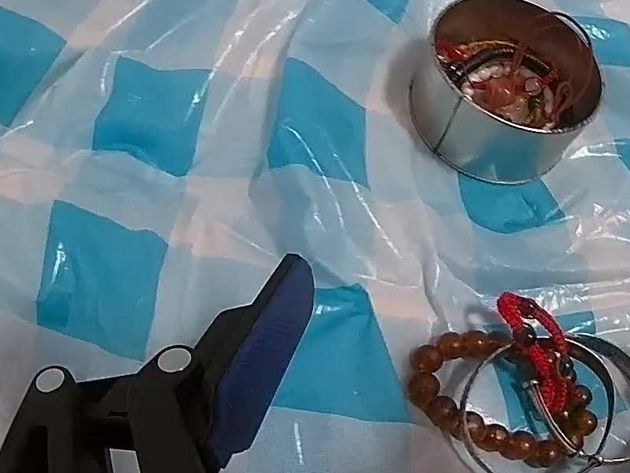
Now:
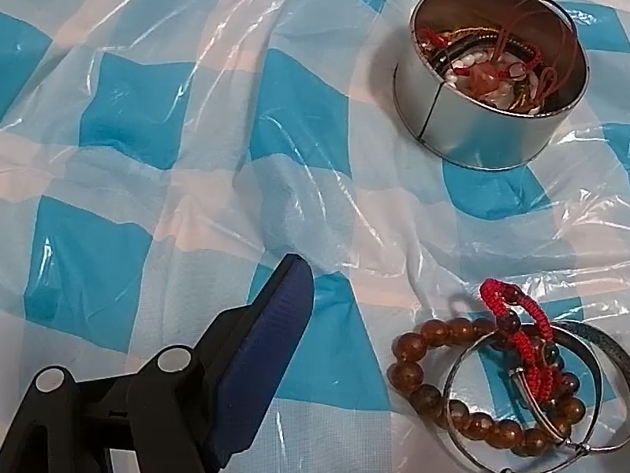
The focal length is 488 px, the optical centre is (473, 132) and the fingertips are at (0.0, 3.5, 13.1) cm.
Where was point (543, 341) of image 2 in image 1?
[558, 354]
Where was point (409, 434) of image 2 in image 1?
[427, 445]
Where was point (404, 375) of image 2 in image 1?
[420, 386]
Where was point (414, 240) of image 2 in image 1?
[431, 252]
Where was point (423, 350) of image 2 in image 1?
[439, 362]
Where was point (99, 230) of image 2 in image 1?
[114, 235]
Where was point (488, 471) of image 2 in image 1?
out of view
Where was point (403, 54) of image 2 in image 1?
[420, 66]
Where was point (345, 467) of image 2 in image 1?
out of view
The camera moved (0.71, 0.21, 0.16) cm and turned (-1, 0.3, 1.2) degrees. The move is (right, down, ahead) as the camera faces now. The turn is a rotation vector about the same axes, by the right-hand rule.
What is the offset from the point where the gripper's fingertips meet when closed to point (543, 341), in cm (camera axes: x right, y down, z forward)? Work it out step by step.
In image 1: (558, 354)
Lens distortion: too large to triangulate
Depth by eye ≈ 18.2 cm
Right of the camera ≈ 2.8 cm
Down from the camera ≈ 8.4 cm
Offset = (right, down, depth) - fingertips = (2.8, 8.4, 18.2) - (0.0, 3.5, 13.1) = (2.8, 4.9, 5.1) cm
Between the fingers? no
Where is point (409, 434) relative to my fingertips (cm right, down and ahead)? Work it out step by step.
In image 1: (427, 445)
Lens distortion: too large to triangulate
Depth by eye ≈ 13.7 cm
Right of the camera ≈ -2.1 cm
Down from the camera ≈ 9.9 cm
Offset = (right, down, depth) - fingertips = (-2.1, 9.9, 13.7) - (0.0, 3.5, 13.1) = (-2.1, 6.4, 0.6) cm
Between the fingers? no
